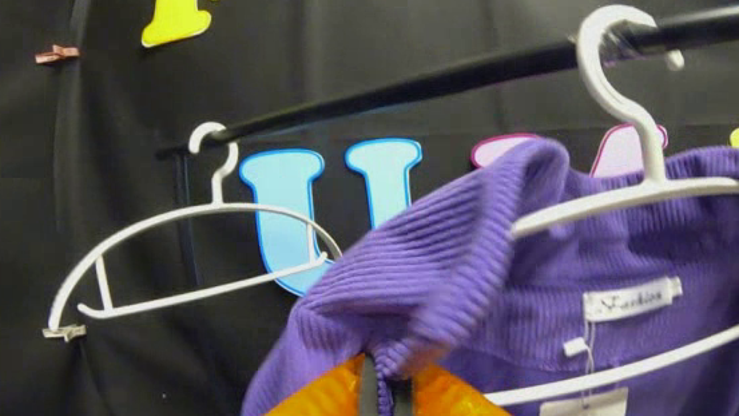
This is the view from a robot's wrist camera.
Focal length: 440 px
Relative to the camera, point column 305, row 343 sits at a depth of 6 inches.
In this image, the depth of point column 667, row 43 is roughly 6 inches.
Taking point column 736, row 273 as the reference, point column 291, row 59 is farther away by 23 inches.
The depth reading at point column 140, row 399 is 34 inches.
